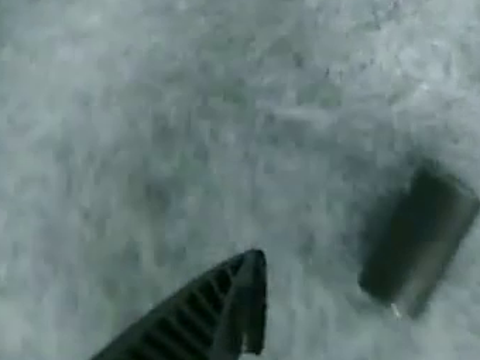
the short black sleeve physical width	1.7 cm.
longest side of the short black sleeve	3.4 cm.
